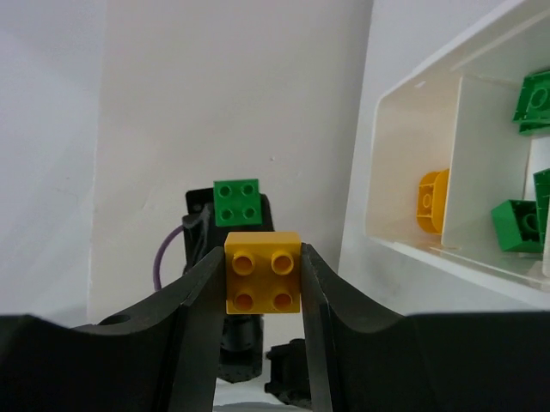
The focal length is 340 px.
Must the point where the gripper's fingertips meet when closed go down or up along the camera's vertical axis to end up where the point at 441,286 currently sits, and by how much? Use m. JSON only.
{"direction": "down", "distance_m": 0.063}

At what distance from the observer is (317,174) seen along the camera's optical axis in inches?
30.80

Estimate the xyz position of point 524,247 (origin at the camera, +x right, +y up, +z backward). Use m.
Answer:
(0.161, -0.025, -0.218)

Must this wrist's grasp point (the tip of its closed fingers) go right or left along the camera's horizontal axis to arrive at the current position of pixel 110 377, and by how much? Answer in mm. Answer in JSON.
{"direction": "left", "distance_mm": 20}

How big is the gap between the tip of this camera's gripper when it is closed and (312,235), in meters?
0.66

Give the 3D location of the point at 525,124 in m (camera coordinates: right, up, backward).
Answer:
(0.174, 0.059, -0.234)

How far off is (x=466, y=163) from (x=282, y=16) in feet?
2.07

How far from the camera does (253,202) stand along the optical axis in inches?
9.02

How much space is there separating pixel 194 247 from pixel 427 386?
0.970 feet

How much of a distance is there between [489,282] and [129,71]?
2.516 feet

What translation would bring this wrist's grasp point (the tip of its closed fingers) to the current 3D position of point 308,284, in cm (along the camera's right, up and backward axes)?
(1.5, -0.5, 3.9)

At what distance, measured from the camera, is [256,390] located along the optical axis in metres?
0.48

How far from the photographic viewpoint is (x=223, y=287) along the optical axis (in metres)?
0.13

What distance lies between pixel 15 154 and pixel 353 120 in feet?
2.48

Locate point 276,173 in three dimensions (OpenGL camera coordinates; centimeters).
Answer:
(-0.1, 7.9, -77.4)

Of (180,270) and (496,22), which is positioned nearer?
(496,22)

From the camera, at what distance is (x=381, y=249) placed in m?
0.53

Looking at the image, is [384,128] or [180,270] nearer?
[384,128]

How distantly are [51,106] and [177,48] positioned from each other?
30.3 centimetres

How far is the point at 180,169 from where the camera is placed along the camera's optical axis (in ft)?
2.47

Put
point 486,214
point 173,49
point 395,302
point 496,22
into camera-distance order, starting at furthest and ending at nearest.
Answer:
point 173,49, point 395,302, point 486,214, point 496,22

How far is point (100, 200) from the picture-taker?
0.75 meters

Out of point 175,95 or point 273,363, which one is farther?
point 175,95

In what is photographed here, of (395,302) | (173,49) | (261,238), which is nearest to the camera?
(261,238)

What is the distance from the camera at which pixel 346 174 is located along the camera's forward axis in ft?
2.59

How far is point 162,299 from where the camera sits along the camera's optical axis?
0.09 m

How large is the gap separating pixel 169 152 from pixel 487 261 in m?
0.67
